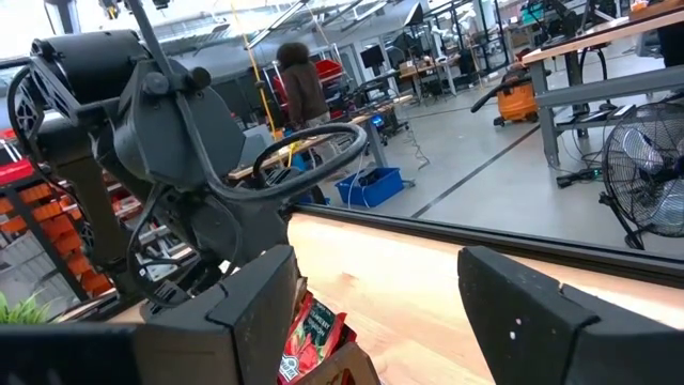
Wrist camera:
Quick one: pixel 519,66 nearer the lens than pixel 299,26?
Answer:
Yep
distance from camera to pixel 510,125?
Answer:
Around 12.3 ft
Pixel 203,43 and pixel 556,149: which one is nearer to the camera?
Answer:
Pixel 556,149
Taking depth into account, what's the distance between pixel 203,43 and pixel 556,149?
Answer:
Around 14.6 ft
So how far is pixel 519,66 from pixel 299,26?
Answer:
Around 10.0 ft
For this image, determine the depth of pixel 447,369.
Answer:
Around 1.0 ft
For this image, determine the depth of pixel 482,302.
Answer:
Around 0.3 ft
